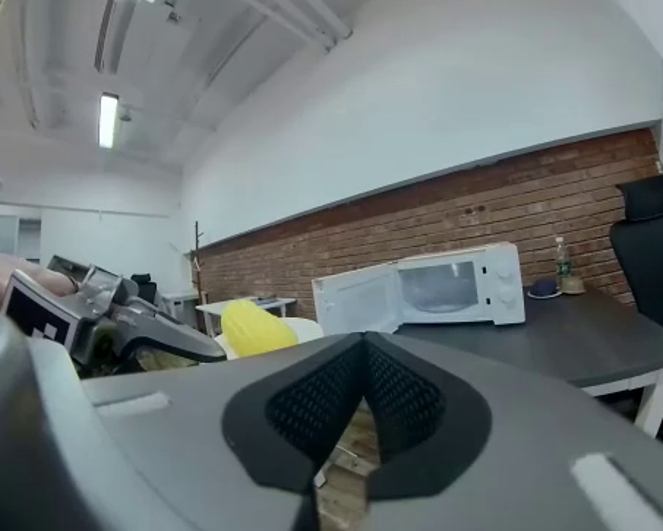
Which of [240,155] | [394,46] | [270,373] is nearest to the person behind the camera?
[270,373]

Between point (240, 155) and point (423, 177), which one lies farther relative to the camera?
point (240, 155)

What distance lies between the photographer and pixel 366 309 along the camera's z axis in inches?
26.43

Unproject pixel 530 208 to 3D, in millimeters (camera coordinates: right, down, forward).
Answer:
(949, -243, 777)

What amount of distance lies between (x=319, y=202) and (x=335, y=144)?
41.7 centimetres

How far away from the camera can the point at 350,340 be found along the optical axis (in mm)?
106

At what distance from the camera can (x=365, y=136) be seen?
3.908 ft

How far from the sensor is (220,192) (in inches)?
100.51

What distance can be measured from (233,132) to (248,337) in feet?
9.487

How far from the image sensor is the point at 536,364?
1.112ft

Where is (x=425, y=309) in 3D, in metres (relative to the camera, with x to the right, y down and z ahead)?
(0.344, 0.173, 0.784)

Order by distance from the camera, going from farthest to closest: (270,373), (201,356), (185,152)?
(185,152) > (201,356) > (270,373)

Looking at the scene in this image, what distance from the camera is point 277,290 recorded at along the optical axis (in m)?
2.103

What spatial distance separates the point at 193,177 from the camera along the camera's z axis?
3.313 metres

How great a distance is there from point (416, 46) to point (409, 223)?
1.135 metres

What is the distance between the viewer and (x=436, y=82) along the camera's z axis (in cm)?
85.3

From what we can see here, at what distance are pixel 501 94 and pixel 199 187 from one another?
3749 millimetres

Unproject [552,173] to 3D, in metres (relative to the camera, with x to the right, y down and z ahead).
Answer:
(1.044, -0.403, 0.673)

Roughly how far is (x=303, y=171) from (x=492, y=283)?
1.436m

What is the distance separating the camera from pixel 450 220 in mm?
1054

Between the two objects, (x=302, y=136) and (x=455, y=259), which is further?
(x=302, y=136)

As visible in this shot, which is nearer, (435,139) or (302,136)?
(435,139)

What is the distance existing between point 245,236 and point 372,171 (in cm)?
173.6
